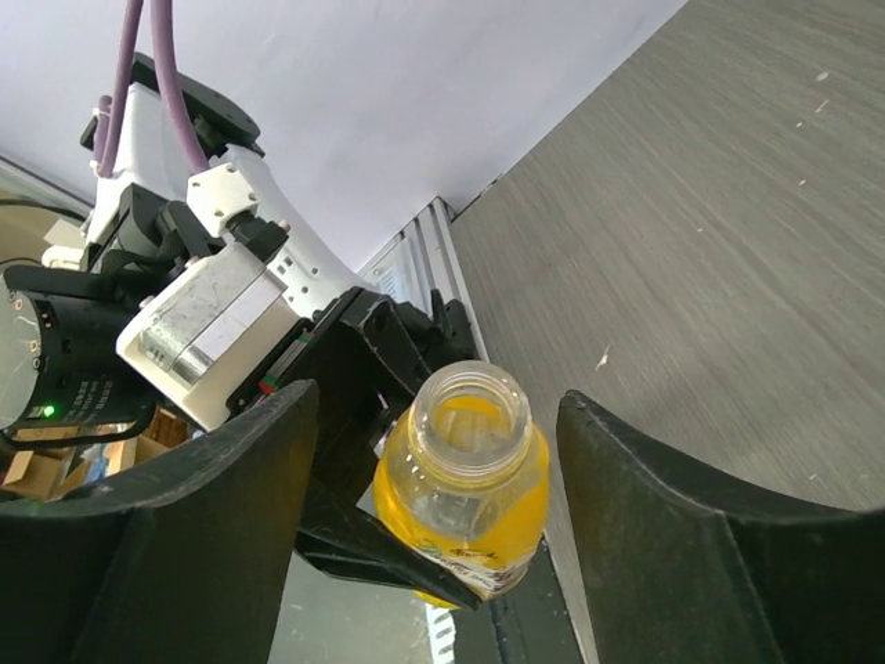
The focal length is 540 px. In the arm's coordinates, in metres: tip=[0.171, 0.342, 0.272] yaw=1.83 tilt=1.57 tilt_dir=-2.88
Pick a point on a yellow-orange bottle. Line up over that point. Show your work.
Yellow-orange bottle: pixel (462, 476)
Spot straight below the gripper: (492, 431)
Offset right in the picture ≈ -0.011 m
Offset up in the picture ≈ -0.013 m
Picture right, in the arm's axes = (cos(yaw), sin(yaw)) = (cos(1.83), sin(1.83)) = (-0.256, 0.967)
Picture up, in the arm's axes = (-sin(yaw), cos(yaw)) = (-0.967, -0.256)
Move = offset right · picture right + offset up · picture up = -0.011 · (-0.256, 0.967) + (-0.013) · (-0.967, -0.256) = (0.015, -0.007) m
Target = tip + move = (0.171, 0.342) + (0.015, -0.007) = (0.186, 0.335) m
Distance to move = √(0.015² + (-0.007)²) = 0.017 m
Lined up to begin with (within 0.02 m)? 0.017 < 0.02, so yes
